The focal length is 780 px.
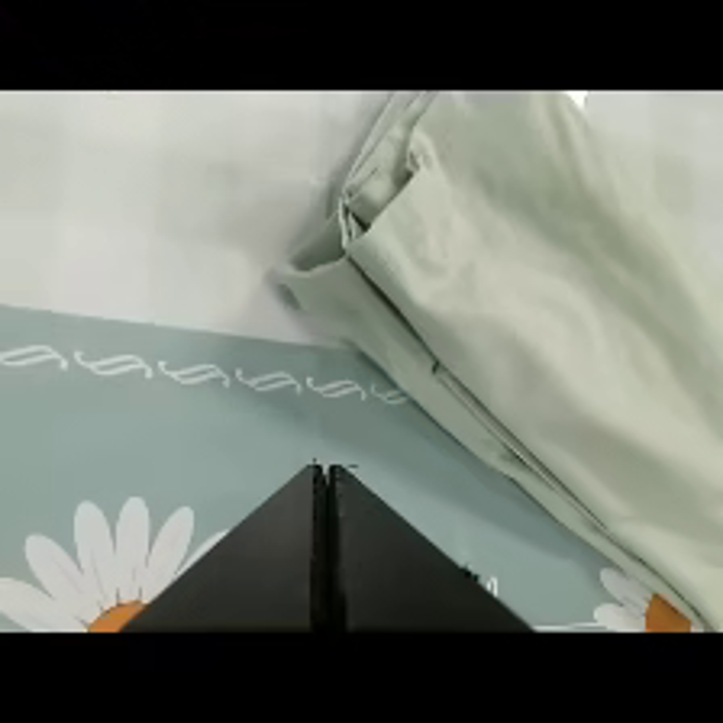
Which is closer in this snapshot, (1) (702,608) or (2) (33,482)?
(2) (33,482)

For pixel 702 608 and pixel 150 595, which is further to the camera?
pixel 702 608

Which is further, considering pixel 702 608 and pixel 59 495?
pixel 702 608

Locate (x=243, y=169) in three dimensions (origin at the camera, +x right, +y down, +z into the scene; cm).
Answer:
(-4.2, -9.3, 35.3)

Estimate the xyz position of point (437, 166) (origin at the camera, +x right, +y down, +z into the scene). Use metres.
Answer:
(0.052, -0.108, 0.401)

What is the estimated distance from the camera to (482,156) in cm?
41.0

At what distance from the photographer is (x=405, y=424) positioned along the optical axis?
37.8 cm

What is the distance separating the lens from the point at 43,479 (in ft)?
0.974

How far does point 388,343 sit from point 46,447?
163 millimetres

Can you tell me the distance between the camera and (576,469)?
16.51 inches

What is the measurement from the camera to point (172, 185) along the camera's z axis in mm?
336

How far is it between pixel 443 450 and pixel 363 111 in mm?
174

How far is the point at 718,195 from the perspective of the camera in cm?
51.4

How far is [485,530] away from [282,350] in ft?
0.464

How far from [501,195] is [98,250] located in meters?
0.215

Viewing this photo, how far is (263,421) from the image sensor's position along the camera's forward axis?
0.343 m

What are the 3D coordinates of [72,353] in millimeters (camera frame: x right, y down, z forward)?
(-105, -8, 308)

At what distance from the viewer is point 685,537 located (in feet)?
1.481

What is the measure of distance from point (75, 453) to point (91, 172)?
0.115 meters

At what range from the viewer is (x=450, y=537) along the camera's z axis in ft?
1.256

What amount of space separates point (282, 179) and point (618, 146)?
231 millimetres
